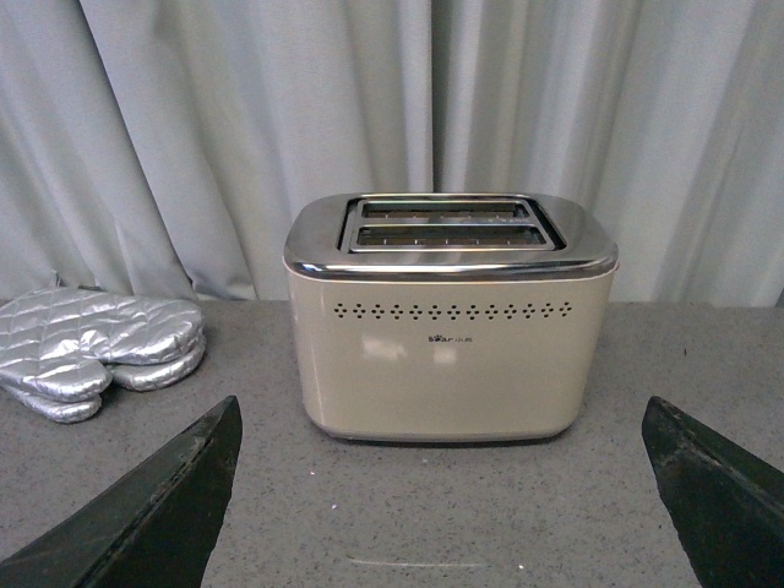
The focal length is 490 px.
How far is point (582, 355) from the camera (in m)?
0.372
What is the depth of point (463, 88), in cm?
51.0
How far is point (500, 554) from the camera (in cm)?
34.5
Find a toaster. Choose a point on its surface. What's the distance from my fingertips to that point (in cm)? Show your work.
Where the fingertips would meet: pixel (431, 409), depth ~ 10.0 cm
Toaster: pixel (447, 311), depth ~ 34.2 cm
Ahead = object depth - fingertip depth = 34.2 - 10.0 = 24.2 cm
Right of the fingertips ~ 3.1 cm
Down from the fingertips ~ -1.4 cm
Distance = sqrt(ahead**2 + right**2 + down**2) = sqrt(24.2**2 + 3.1**2 + (-1.4)**2) = 24.4 cm
